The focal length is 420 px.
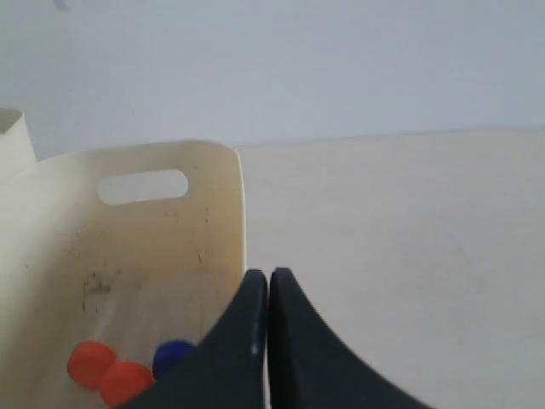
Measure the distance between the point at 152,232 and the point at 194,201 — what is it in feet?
0.169

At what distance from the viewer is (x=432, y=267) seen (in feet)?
1.345

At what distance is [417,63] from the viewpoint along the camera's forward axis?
24.34 inches

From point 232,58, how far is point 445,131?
0.356m

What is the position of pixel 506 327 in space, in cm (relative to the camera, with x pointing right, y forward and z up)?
(19.0, 34.3, -11.4)

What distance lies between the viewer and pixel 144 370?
0.299 m

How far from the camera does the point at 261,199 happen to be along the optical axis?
1.779 ft

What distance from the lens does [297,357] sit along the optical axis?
2.90 inches

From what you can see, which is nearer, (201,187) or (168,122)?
(201,187)

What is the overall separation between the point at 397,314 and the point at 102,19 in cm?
53.5

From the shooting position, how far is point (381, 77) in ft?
2.063

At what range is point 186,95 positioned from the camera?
64.7 centimetres

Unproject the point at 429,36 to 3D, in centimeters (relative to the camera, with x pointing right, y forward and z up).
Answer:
(22.4, 59.8, 21.3)

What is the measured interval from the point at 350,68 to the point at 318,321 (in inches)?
22.92

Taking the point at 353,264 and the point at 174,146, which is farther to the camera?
the point at 353,264

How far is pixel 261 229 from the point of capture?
0.485 meters

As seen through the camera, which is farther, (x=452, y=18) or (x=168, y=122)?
(x=168, y=122)

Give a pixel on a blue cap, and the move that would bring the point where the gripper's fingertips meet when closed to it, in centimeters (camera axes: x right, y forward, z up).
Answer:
(172, 356), offset (-6.9, 17.9, -8.8)
